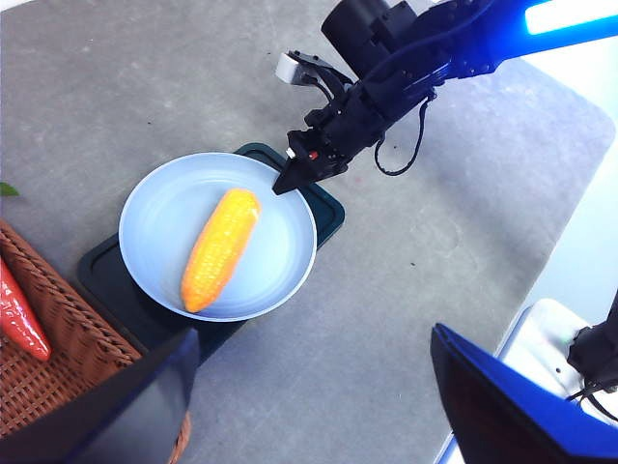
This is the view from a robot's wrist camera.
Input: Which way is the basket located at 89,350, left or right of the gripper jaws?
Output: left
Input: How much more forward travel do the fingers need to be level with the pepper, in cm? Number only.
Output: 22
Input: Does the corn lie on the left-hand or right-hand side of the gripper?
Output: left
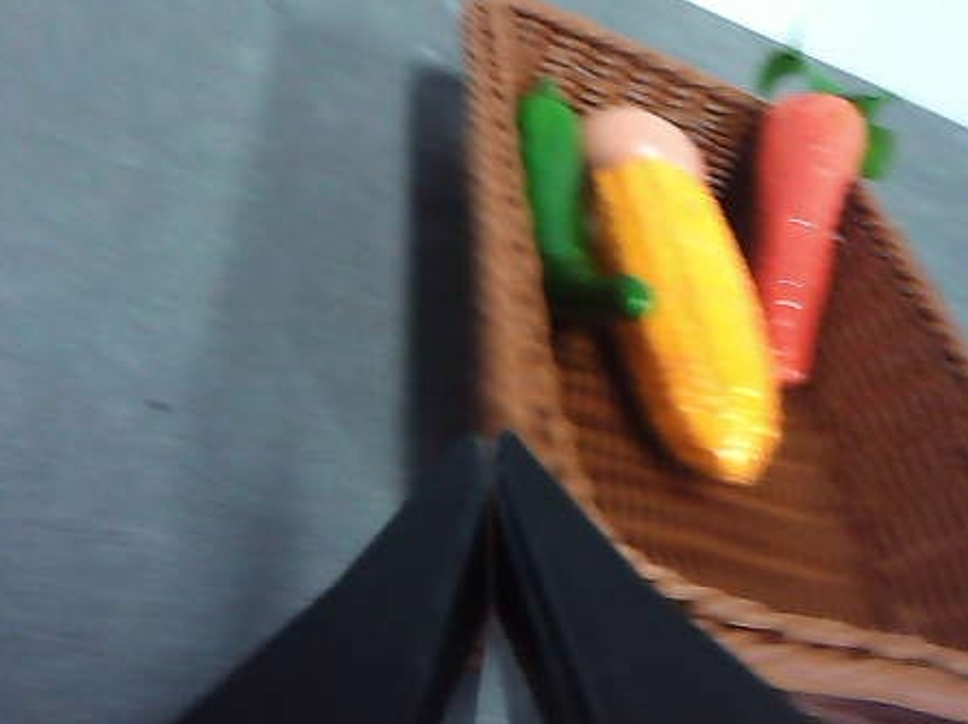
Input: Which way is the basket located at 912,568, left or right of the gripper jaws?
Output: right
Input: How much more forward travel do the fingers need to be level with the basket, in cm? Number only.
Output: 15
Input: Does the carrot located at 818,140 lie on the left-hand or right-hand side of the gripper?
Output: right
